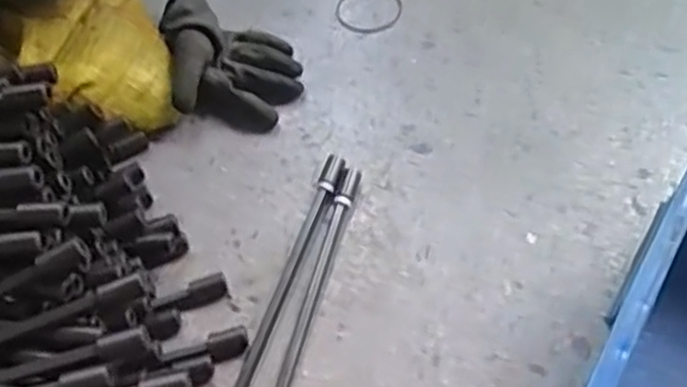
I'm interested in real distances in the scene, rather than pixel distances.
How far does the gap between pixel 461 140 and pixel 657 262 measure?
0.27 meters

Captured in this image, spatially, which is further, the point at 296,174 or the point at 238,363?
the point at 296,174

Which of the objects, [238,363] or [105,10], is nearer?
[238,363]

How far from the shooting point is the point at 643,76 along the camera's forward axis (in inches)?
28.15

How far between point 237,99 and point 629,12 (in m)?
0.42

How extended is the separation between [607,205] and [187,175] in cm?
38.3

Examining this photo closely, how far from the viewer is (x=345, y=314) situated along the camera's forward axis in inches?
23.50

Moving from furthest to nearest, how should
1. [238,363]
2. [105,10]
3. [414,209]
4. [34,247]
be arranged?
[105,10], [414,209], [238,363], [34,247]

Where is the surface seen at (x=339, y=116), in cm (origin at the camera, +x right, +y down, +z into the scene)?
(-0.4, -7.6, 71.3)

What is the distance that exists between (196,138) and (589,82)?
392 mm

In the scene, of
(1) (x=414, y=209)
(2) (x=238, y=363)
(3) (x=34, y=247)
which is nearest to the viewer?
(3) (x=34, y=247)

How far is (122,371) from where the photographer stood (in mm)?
507

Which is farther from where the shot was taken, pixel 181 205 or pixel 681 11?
pixel 681 11

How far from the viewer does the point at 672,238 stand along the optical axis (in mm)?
448

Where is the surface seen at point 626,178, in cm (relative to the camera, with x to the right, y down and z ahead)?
(25.5, -1.4, 65.0)

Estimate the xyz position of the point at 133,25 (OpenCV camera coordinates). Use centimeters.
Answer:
(-21.0, -16.8, 72.1)

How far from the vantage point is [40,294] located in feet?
1.57

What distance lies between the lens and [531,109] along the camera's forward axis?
0.70 meters

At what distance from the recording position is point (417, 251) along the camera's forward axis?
0.62 meters

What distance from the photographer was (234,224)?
65.0 centimetres

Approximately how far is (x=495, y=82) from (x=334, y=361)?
12.78 inches

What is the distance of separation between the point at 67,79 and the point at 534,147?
1.429 ft

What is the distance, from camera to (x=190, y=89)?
2.270 feet
